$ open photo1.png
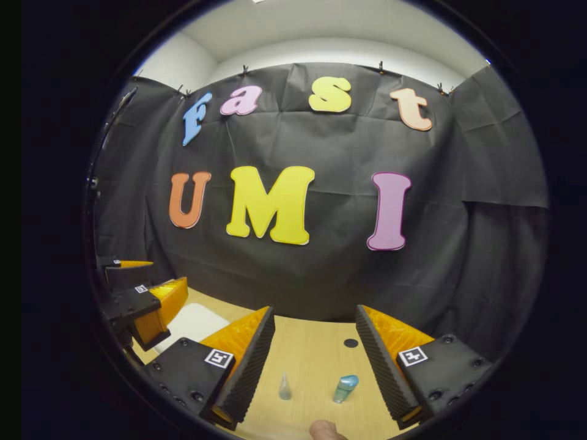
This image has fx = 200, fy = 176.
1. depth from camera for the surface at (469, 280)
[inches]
The surface at (469, 280) sits about 22.8 inches away.
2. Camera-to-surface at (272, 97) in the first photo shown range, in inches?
29.1 inches from the camera.
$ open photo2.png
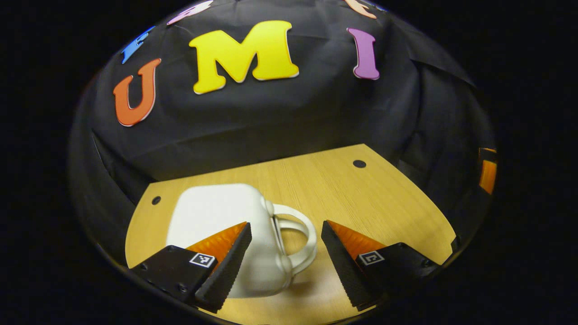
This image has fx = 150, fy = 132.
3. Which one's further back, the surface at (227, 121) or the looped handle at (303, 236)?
the surface at (227, 121)
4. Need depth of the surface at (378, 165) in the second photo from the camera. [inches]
It's about 19.3 inches away.
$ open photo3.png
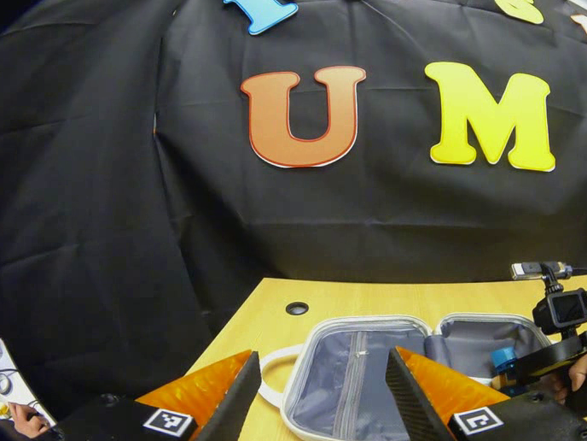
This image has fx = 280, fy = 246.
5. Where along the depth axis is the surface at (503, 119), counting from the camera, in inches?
Looks like 17.2 inches.
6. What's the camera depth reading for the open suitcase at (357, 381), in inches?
11.8 inches or so.
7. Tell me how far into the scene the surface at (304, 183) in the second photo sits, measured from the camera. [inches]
About 17.9 inches.
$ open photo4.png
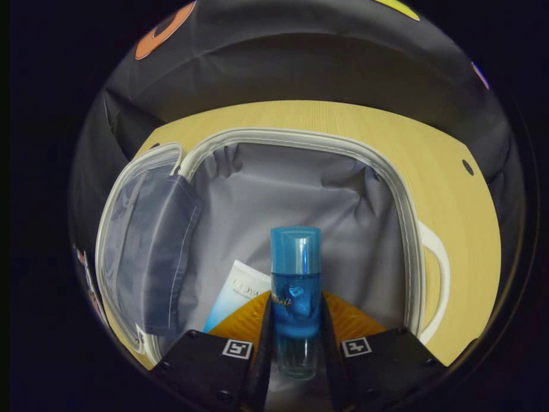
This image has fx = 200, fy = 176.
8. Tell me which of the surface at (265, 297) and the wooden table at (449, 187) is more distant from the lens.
It's the wooden table at (449, 187).
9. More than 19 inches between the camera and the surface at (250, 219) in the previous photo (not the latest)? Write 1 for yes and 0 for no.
1
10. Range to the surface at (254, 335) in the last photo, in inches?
3.1 inches, roughly.
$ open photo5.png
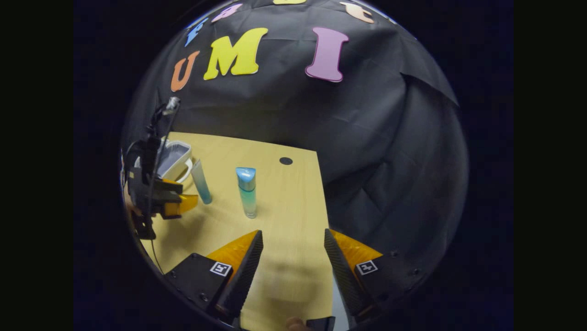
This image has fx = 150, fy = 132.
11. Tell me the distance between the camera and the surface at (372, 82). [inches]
About 18.7 inches.
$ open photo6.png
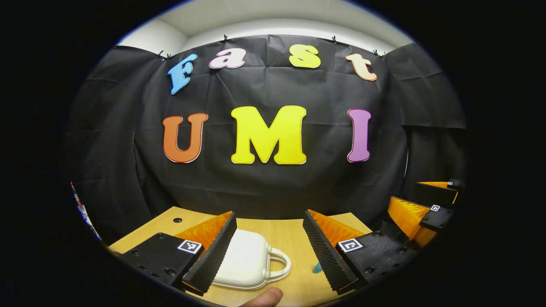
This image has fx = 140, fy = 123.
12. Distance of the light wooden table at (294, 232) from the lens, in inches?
About 19.4 inches from the camera.
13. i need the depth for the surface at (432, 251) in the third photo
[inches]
22.9 inches from the camera.
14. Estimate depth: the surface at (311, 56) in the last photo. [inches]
That's 21.2 inches.
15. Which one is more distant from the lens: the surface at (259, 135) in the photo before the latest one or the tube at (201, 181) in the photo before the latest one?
The surface at (259, 135) in the photo before the latest one, it's more distant.
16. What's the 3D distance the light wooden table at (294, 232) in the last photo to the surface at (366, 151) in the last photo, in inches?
The distance is about 22.3 inches.
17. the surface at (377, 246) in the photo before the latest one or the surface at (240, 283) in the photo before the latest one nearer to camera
It's the surface at (240, 283) in the photo before the latest one.
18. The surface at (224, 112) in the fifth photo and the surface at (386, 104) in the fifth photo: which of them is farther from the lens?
The surface at (224, 112) in the fifth photo is further away.
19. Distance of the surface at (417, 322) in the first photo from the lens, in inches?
Approximately 25.0 inches.
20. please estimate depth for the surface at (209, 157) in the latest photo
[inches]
That's 22.7 inches.
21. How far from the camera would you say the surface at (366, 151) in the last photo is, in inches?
22.7 inches from the camera.
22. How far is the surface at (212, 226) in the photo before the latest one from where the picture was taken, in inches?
Somewhere near 13.4 inches.
